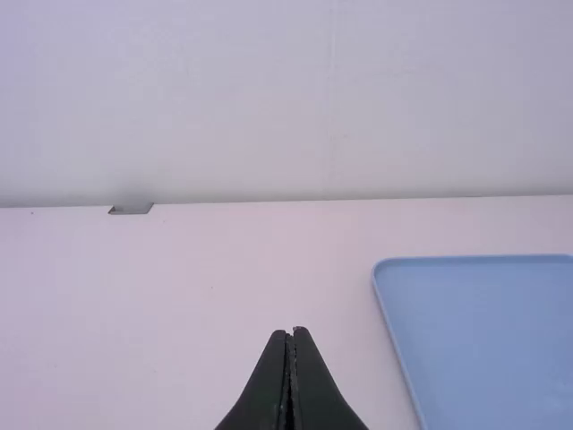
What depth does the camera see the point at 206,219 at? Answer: Approximately 539 mm.
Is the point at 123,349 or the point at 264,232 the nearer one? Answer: The point at 123,349.
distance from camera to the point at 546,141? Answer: Approximately 564 mm.
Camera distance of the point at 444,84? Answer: Approximately 517 mm.
